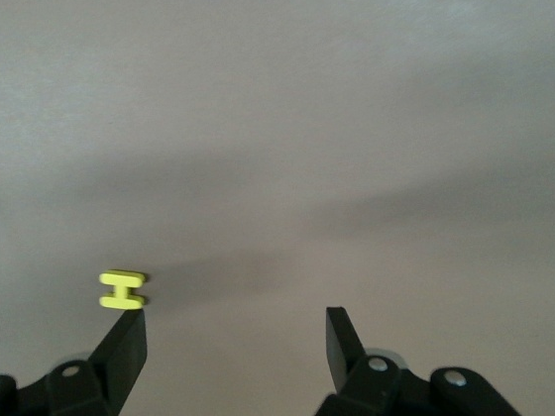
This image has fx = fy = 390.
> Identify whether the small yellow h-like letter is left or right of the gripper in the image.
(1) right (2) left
(2) left
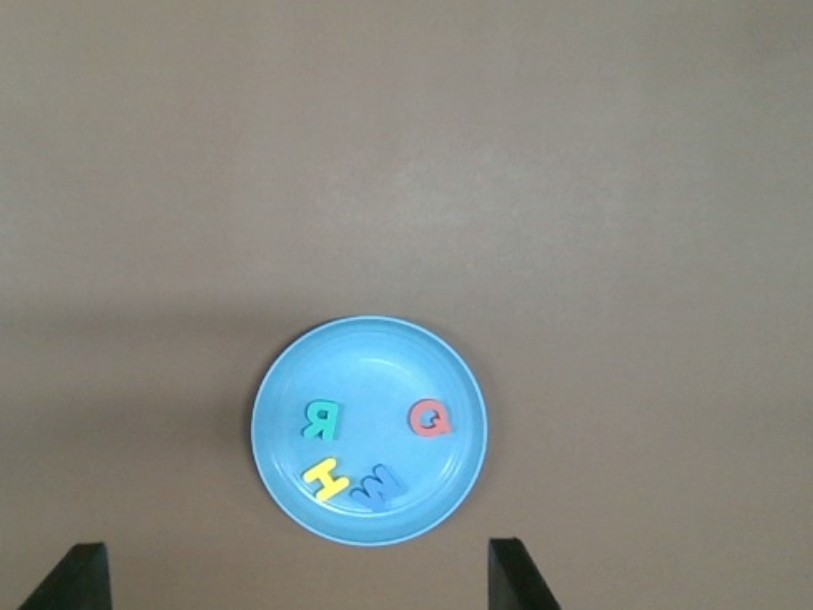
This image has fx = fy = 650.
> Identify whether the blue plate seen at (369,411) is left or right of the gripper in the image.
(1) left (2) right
(2) right
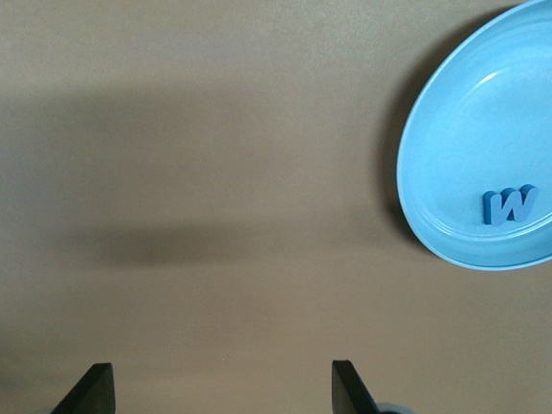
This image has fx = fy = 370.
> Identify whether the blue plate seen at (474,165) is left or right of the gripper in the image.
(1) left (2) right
(2) right
